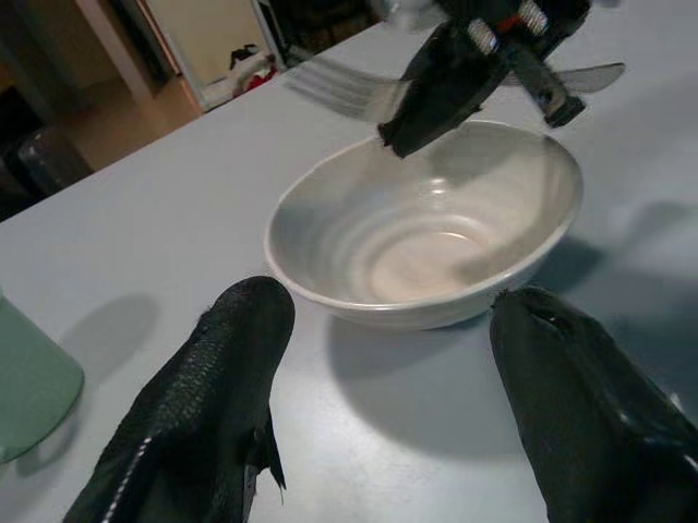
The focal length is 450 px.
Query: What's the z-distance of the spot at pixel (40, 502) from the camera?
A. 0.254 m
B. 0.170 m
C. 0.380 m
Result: A
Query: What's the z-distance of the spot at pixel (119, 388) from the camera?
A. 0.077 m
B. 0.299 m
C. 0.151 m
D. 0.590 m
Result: B
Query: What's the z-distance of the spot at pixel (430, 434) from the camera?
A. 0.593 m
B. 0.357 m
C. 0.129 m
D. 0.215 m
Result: D
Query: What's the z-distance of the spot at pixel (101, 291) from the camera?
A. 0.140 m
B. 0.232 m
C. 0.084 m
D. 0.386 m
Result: D
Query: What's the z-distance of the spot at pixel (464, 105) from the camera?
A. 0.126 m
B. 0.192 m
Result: B
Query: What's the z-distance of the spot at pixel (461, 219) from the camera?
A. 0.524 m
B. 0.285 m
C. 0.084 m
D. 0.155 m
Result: B
